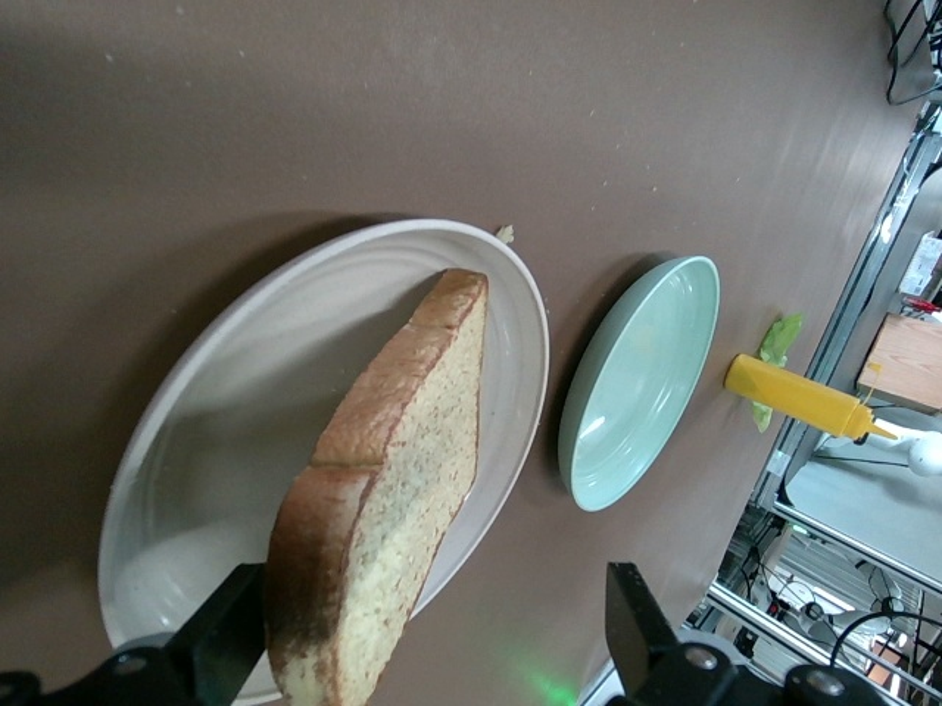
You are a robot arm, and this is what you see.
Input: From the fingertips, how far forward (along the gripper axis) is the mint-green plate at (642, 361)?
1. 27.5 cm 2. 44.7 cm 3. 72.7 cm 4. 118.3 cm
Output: 1
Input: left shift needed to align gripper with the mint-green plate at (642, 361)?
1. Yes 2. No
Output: 2
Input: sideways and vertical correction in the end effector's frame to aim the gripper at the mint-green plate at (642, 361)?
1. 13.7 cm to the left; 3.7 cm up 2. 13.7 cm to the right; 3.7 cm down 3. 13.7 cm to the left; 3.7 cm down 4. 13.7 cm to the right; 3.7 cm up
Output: 4
